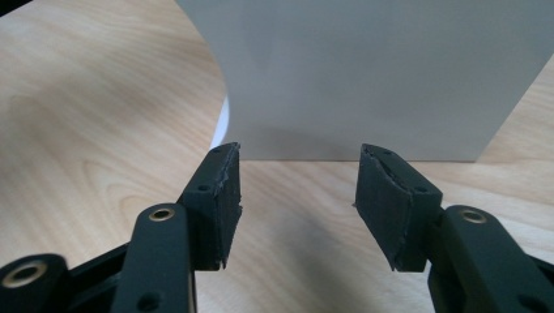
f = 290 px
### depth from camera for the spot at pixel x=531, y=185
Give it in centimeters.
12.3

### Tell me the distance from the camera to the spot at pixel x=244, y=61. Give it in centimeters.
11.1

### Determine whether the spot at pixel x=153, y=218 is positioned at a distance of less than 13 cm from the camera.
Yes

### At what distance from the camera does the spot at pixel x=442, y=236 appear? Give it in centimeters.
6.6

